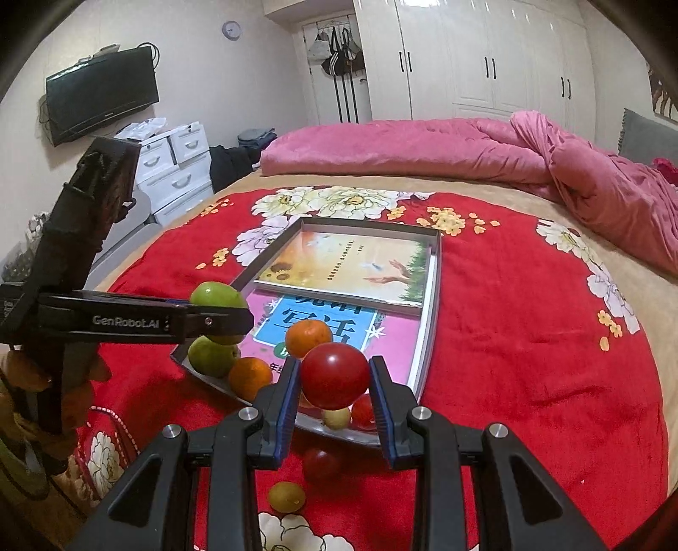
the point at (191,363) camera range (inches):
8
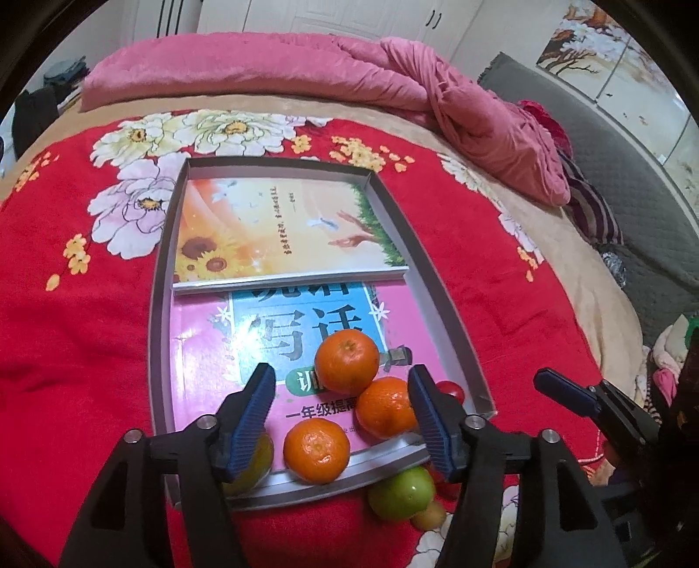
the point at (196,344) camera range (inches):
6
